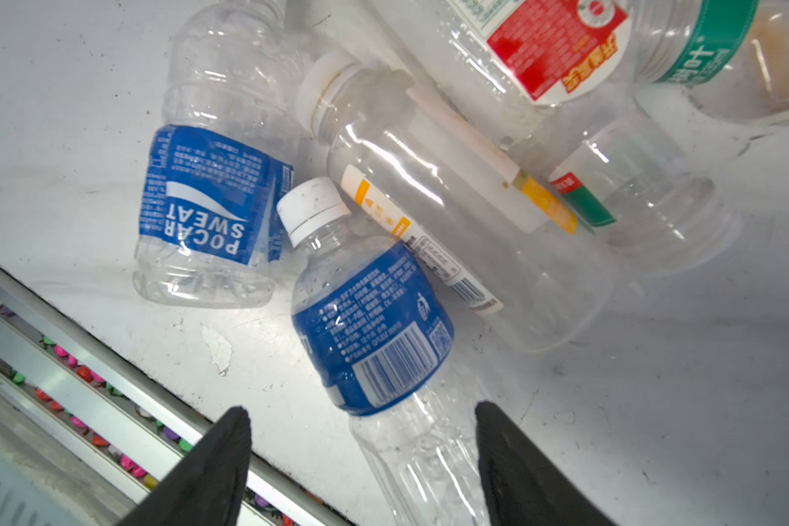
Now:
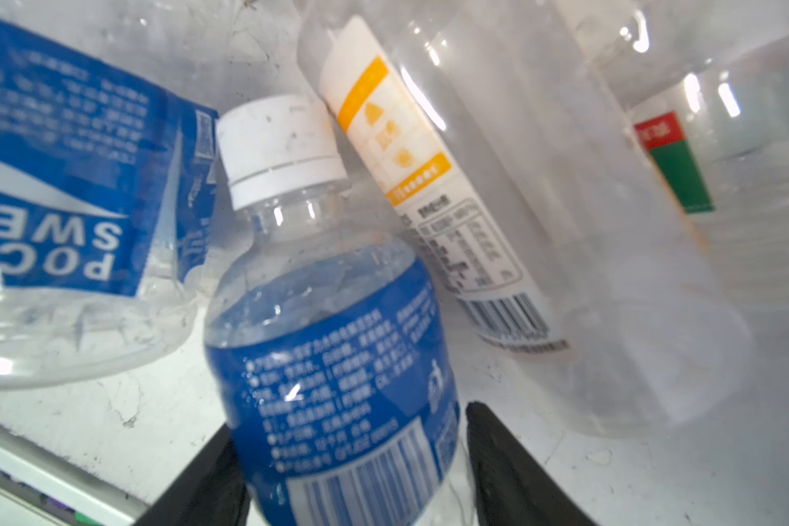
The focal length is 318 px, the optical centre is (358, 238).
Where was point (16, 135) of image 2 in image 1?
[207, 179]
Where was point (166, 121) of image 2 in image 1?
[268, 172]
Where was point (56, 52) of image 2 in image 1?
[226, 141]
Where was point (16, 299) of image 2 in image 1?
[197, 258]
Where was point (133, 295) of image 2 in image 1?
[246, 264]
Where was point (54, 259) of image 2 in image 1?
[214, 240]
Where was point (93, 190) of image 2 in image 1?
[233, 206]
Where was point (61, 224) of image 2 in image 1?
[219, 222]
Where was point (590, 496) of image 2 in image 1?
[567, 456]
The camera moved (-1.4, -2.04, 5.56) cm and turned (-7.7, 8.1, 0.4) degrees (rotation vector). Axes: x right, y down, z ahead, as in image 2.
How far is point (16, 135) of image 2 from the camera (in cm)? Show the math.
In image 1: (207, 179)
Lens distortion: small
Without the rotation = (207, 179) rotated by (7.7, -8.1, -0.4) degrees = (140, 128)
Shift in x = 140 - 16 = 124 px
Pixels from centre = 140 - 358 = -218 px
Depth = (focal length * move right - pixels from centre * move ahead) / shift = (318 * (-1.4) - (-218) * 5.56) / 124 = (-445.2 - (-1212.08)) / 124 = 766.88 / 124 = 6.2 cm
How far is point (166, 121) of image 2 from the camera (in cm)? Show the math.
In image 1: (268, 172)
Lens distortion: small
Without the rotation = (268, 172) rotated by (7.7, -8.1, -0.4) degrees = (212, 122)
Shift in x = 212 - 166 = 46 px
Pixels from centre = 212 - 358 = -146 px
Depth = (focal length * move right - pixels from centre * move ahead) / shift = (318 * (-1.4) - (-146) * 5.56) / 46 = (-445.2 - (-811.76)) / 46 = 366.56 / 46 = 8.0 cm
